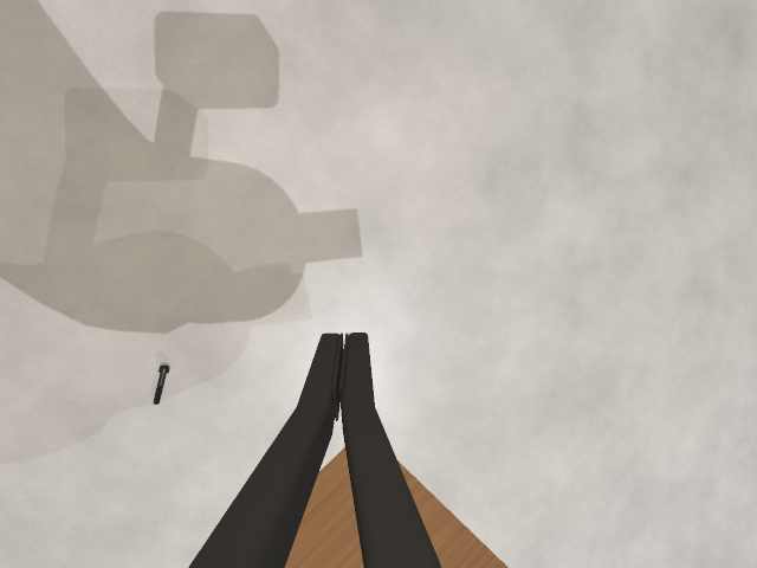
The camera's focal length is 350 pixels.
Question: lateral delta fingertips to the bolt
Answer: My estimate is 9.8 cm to the left.

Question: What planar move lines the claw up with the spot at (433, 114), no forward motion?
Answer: Shift 4.4 cm to the right and 6.7 cm up.

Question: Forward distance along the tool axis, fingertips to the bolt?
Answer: I'd say 4.7 cm.

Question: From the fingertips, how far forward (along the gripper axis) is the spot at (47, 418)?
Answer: About 3.5 cm.

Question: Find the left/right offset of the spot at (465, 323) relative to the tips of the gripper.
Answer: Roughly 6.5 cm to the right.

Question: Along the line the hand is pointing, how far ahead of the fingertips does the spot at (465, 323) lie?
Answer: Around 8.9 cm forward.

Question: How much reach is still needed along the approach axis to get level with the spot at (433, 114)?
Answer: That'd be 12.6 cm.

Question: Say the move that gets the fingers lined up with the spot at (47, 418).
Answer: 15.0 cm to the left and 6.6 cm down in the gripper's frame.

